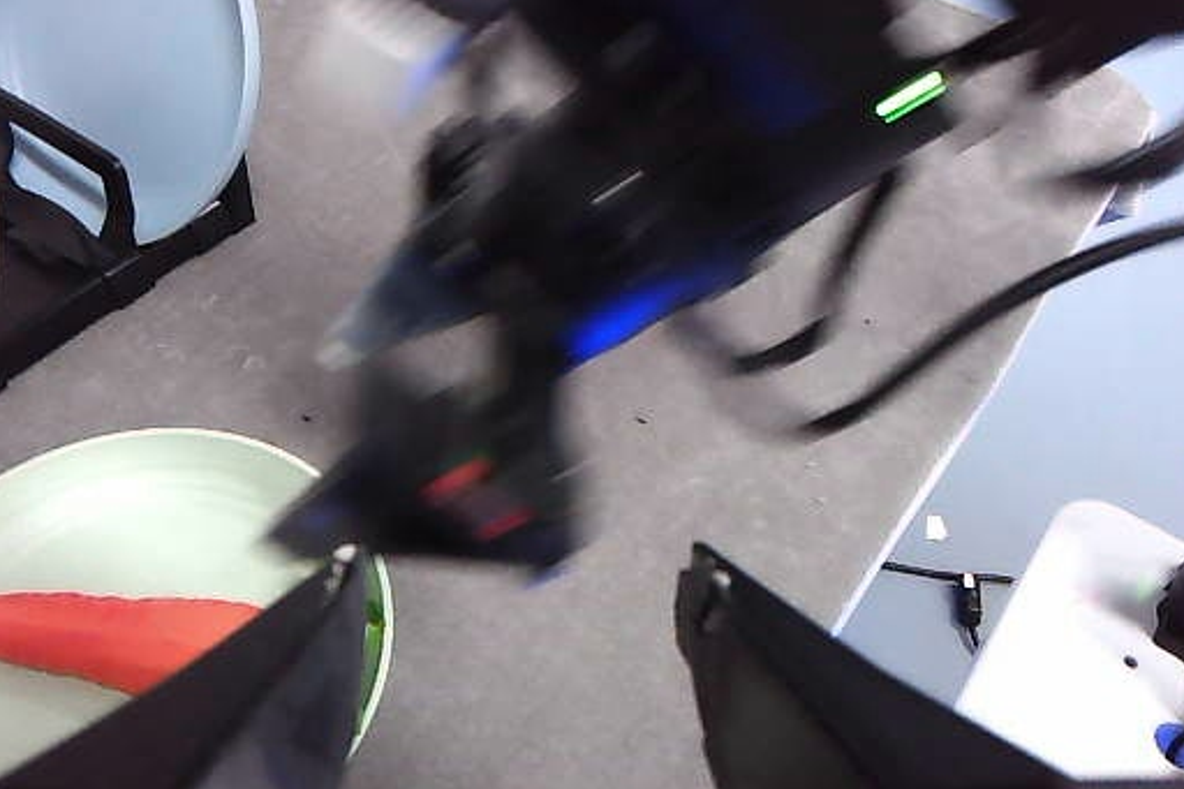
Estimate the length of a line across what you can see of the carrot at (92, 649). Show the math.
True size ≈ 3.2 cm
Edge pixels: (91, 681), (95, 596)
Size in pixels = √((95 - 91)² + (681 - 596)²) = 85 px
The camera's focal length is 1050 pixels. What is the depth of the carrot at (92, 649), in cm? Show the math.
Depth = focal length × true size / size in pixels = 1050 × 3.2 / 85 = 39.5 cm
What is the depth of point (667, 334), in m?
0.555
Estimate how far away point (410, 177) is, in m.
0.623
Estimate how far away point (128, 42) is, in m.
0.538
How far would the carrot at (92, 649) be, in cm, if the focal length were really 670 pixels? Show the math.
Depth = focal length × true size / size in pixels = 670 × 3.2 / 85 = 25.2 cm
